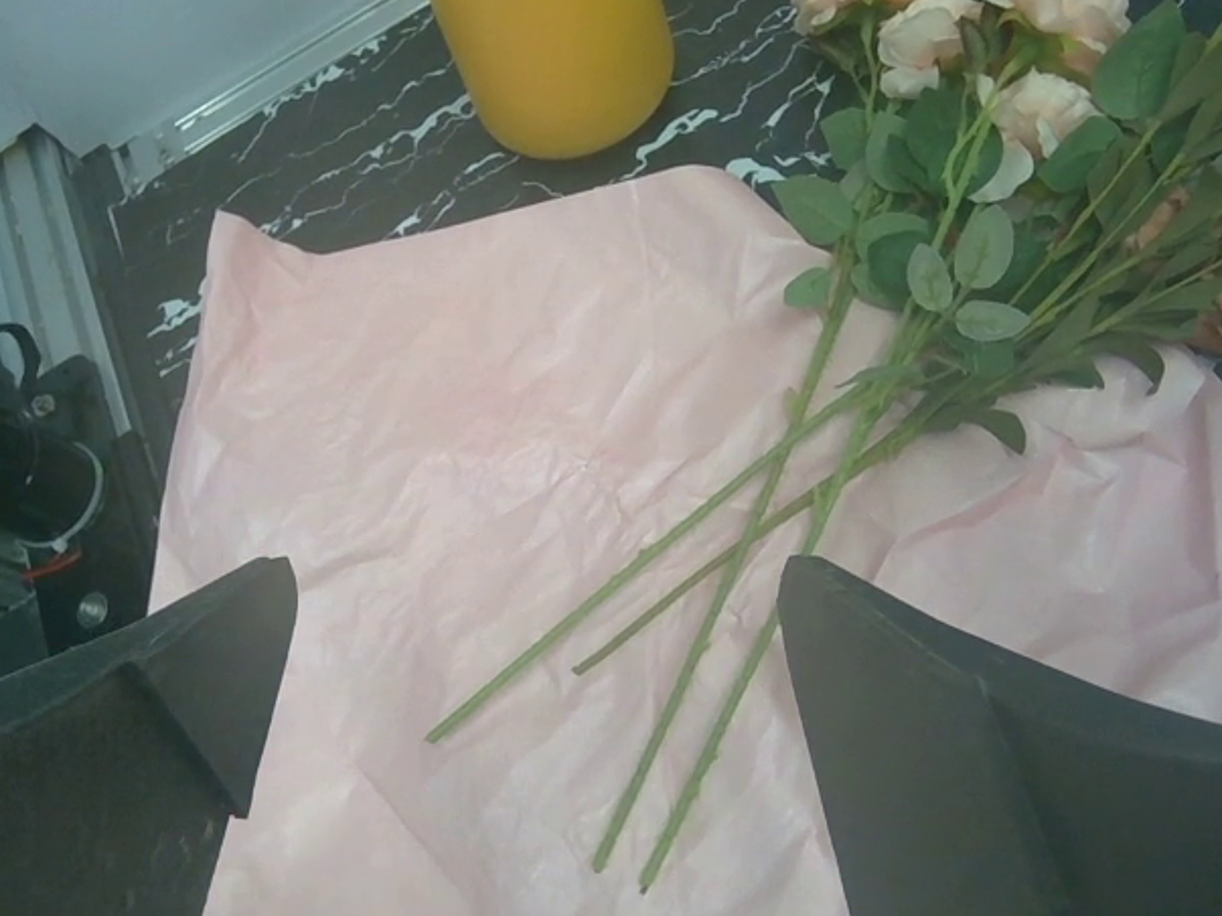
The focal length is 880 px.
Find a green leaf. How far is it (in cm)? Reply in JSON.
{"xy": [989, 321], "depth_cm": 37.5}
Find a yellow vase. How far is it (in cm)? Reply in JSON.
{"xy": [554, 27], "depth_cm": 42.6}
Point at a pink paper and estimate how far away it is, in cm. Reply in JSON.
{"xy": [489, 390], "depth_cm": 47.4}
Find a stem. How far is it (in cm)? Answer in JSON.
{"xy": [846, 290], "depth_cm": 42.1}
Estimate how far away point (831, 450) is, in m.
0.40
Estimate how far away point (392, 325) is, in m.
0.51
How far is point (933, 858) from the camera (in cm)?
9.1
